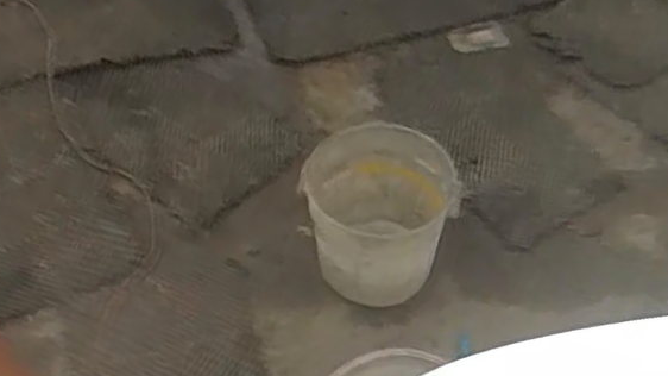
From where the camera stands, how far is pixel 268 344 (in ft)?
5.382

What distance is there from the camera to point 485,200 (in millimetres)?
1904

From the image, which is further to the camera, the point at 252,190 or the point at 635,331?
the point at 252,190

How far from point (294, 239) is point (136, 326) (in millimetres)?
412

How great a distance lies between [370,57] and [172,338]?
0.985 meters

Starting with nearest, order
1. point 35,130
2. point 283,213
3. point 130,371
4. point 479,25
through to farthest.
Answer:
point 130,371
point 283,213
point 35,130
point 479,25

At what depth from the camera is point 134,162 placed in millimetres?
1979

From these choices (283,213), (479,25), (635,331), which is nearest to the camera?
(635,331)

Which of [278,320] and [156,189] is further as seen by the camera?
[156,189]

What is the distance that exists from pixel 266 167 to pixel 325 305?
42.8 centimetres

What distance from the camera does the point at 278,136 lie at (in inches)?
79.34

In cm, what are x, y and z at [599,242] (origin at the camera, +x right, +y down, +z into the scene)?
(67.5, 13.8, 186.2)

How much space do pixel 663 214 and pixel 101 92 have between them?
1540 millimetres

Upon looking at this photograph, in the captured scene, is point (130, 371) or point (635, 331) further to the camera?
point (130, 371)

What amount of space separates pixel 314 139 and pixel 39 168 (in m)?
0.702

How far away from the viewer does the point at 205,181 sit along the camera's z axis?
76.46 inches

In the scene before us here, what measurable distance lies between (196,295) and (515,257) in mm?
775

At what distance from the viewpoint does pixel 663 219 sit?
185.5cm

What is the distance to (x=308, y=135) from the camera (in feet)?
6.481

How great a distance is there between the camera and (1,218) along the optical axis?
6.137 ft

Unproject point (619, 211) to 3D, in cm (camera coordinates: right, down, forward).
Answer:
(73.7, 6.1, 189.5)

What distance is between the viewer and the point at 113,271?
175.7 centimetres

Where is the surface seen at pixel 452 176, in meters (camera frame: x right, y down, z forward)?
(0.258, -0.022, 1.623)
